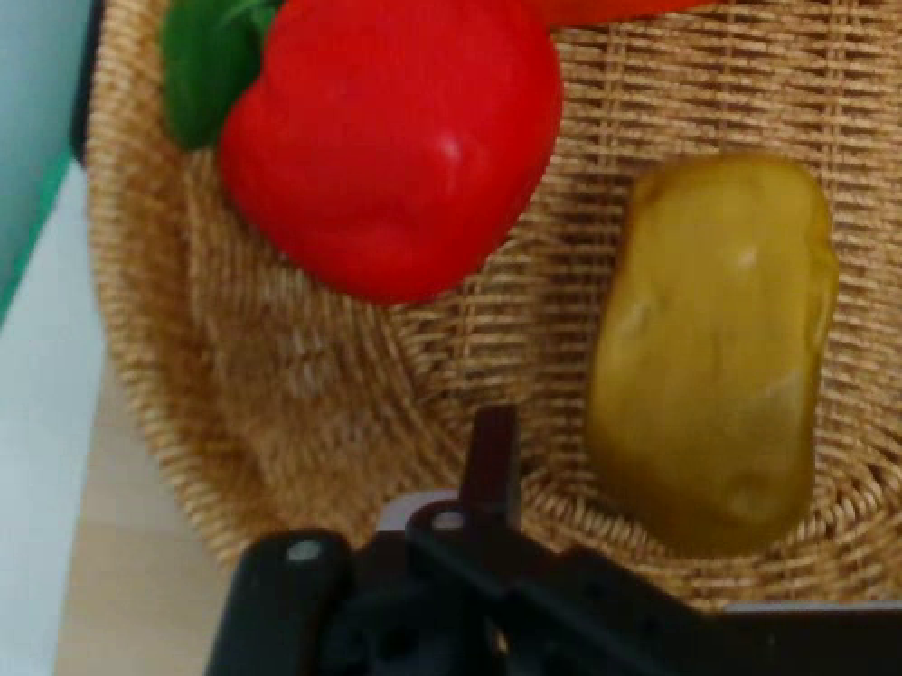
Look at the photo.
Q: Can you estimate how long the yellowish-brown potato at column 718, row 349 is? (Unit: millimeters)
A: Approximately 92 millimeters.
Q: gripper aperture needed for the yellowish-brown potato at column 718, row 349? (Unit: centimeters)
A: Approximately 4.8 centimeters.
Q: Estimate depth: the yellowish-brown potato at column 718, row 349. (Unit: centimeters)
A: Approximately 23.4 centimeters.
